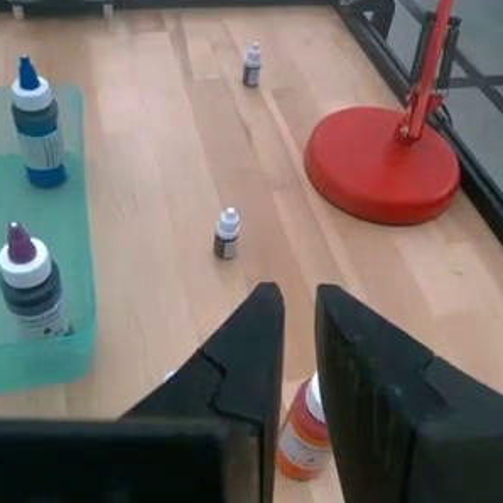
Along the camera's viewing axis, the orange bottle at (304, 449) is 0.31m out.
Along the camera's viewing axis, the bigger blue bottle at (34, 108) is 0.42m out.
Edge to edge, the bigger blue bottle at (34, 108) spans 0.03m.
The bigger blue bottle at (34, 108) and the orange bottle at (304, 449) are 0.31m apart.
